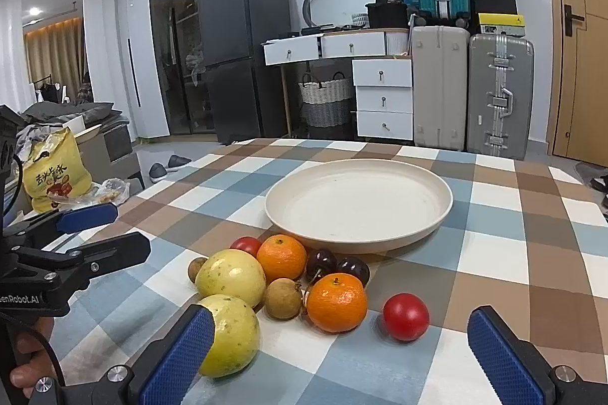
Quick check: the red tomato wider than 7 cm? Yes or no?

no

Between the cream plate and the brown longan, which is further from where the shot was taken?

the cream plate

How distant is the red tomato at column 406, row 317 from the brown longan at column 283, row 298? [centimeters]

9.5 cm

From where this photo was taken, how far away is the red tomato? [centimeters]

21.1 cm

